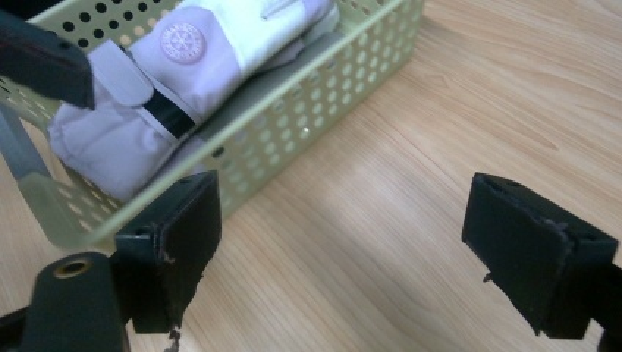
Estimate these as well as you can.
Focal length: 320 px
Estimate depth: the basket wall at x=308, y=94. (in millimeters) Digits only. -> 204
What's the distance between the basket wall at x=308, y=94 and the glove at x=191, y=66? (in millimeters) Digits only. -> 92
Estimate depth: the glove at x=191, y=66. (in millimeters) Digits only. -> 229
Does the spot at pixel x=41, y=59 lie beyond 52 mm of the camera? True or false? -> True.
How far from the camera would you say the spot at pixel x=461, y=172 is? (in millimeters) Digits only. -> 231
